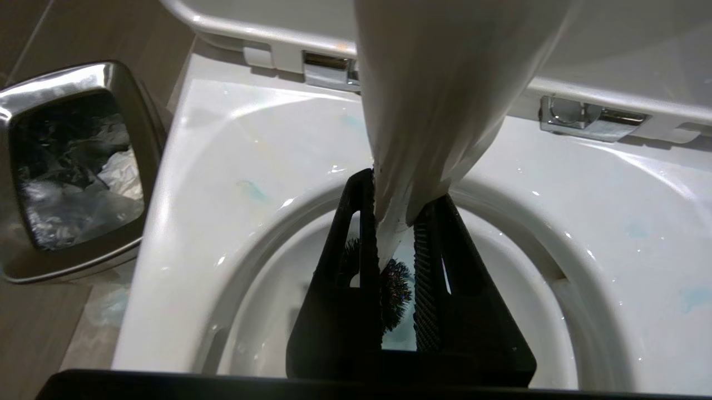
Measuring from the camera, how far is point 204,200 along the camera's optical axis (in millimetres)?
237

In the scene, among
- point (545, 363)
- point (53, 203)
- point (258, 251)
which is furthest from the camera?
point (53, 203)

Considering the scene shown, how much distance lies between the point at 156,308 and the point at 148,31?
56.3cm

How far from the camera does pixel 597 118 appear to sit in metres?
0.238

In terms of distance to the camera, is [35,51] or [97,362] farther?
[97,362]

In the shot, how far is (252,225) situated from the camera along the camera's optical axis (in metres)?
0.236

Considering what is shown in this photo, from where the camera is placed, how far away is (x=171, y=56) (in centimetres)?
66.7

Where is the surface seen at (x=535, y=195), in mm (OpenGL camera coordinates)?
(125, 2, -249)

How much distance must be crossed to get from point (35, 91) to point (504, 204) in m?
0.490

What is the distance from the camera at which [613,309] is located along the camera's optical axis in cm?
23.3

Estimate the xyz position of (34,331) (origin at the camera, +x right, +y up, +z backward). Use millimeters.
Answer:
(-465, -194, -514)

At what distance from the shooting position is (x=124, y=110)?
38.7cm

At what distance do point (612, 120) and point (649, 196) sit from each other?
2.46 inches

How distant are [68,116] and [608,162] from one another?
0.545 meters

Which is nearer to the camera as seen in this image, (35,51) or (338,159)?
(338,159)

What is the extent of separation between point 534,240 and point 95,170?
1.816ft

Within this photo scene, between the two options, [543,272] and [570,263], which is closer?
[570,263]

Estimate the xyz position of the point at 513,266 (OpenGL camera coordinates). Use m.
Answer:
(0.139, -0.060, -0.315)

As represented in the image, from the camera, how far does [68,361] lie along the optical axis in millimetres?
579

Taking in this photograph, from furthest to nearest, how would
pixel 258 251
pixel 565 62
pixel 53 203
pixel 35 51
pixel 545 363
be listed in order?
1. pixel 35 51
2. pixel 53 203
3. pixel 545 363
4. pixel 258 251
5. pixel 565 62

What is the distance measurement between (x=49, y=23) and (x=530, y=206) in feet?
1.885

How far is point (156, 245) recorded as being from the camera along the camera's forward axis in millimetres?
229

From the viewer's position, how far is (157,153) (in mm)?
370
